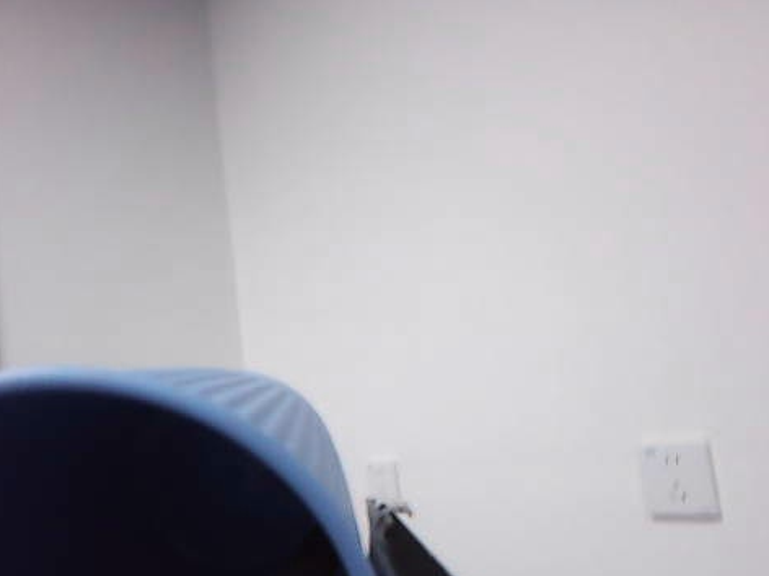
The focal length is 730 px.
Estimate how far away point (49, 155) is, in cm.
131.3
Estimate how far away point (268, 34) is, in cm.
144.1
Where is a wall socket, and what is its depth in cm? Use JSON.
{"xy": [678, 480], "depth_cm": 87.8}
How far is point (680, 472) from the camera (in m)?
0.876
